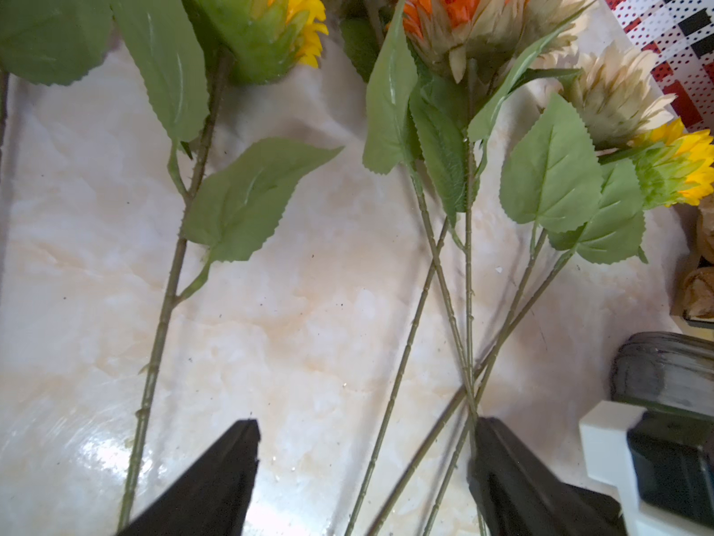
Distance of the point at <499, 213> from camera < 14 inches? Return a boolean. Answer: true
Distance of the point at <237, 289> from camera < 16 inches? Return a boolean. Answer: true
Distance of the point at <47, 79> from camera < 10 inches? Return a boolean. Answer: true
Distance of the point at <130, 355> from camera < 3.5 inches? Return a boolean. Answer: false
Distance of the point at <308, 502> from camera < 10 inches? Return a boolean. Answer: true
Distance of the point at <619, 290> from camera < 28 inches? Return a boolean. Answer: true
